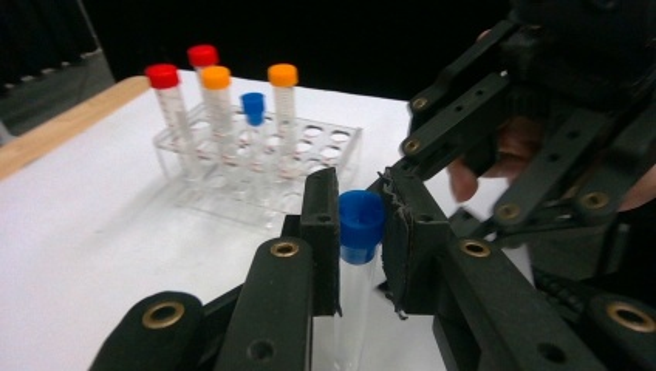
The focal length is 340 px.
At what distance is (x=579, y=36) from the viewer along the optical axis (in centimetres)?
11.7

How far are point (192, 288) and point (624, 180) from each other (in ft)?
0.827

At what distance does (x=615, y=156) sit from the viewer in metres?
0.096

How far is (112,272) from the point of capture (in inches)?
10.10

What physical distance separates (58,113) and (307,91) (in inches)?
66.71

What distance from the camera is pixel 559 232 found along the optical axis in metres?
0.098

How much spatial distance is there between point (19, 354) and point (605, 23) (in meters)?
0.340

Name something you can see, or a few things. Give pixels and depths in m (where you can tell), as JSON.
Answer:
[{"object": "clear tube", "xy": [351, 308]}, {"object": "clear plastic rack", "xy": [325, 146]}, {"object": "blue cap", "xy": [359, 224], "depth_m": 0.085}]

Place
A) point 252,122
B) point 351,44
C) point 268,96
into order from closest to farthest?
point 252,122, point 268,96, point 351,44

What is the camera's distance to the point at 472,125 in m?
0.136

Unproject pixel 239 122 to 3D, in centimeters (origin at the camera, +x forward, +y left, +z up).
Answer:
(29.4, 7.7, 5.5)

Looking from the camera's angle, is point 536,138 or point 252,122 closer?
point 536,138

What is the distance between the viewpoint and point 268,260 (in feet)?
0.211

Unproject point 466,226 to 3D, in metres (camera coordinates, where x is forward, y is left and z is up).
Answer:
(0.110, -0.046, -0.014)

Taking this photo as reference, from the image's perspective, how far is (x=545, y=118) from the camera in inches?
5.33

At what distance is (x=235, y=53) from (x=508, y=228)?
117.3 cm

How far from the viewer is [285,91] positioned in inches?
10.31

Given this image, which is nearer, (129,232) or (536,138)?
(536,138)
